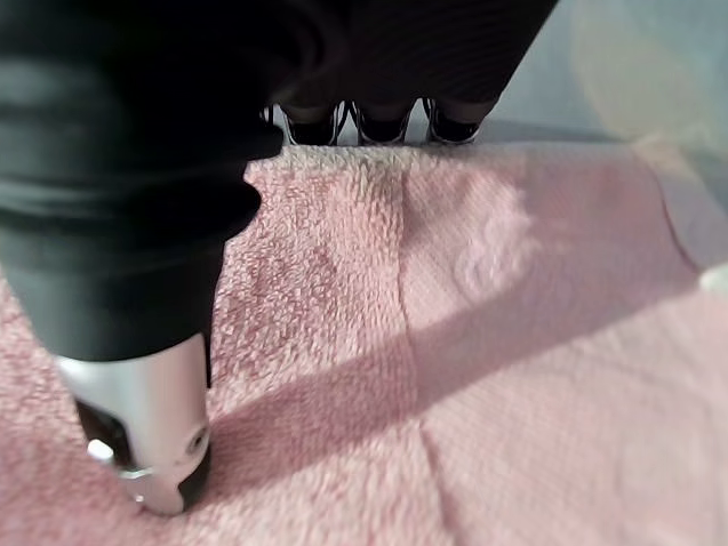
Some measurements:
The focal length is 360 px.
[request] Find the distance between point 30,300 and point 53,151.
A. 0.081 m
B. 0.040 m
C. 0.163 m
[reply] B
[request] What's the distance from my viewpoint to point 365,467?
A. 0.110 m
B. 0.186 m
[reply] A
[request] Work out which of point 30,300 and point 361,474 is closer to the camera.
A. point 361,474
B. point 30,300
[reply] B
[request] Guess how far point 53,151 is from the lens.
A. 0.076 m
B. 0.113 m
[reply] A
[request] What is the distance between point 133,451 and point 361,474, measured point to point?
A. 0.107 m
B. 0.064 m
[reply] B
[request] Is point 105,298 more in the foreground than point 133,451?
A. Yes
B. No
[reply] A
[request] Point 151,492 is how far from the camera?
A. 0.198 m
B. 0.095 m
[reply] B
